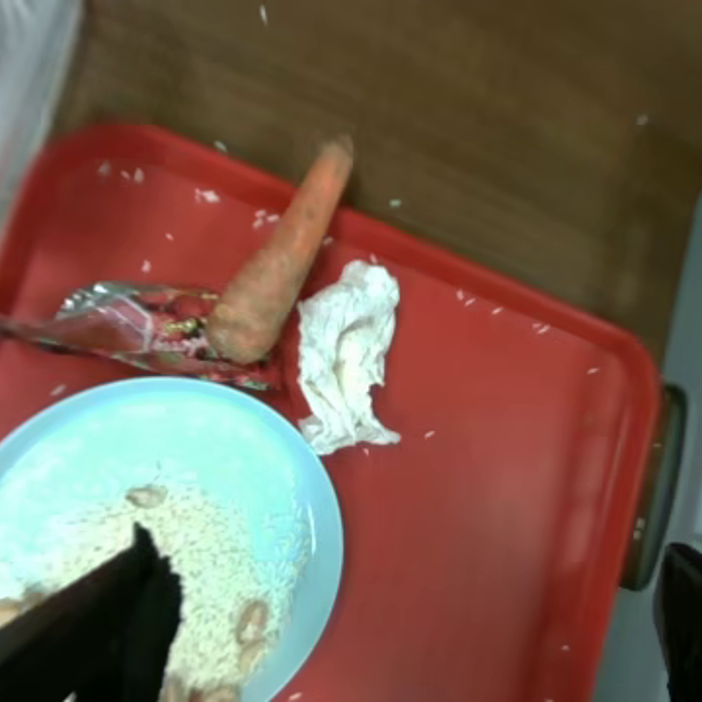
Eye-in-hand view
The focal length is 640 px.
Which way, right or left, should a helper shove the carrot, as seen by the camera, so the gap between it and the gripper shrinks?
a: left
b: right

b

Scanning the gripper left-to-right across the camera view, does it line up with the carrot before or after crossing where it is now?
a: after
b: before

b

